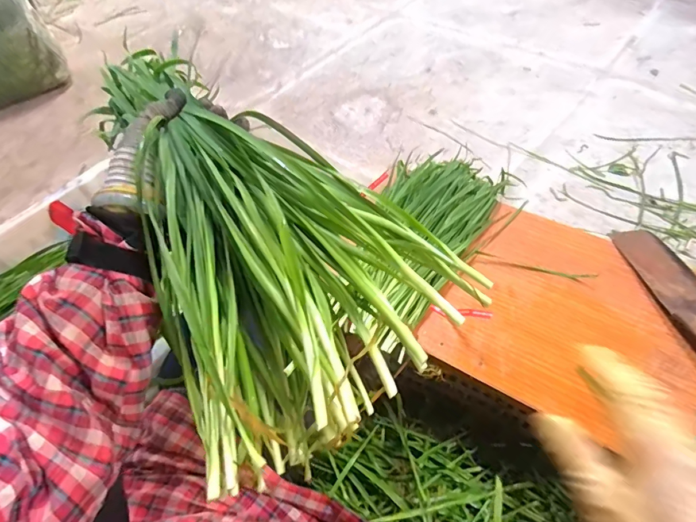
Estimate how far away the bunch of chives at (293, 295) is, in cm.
35.4
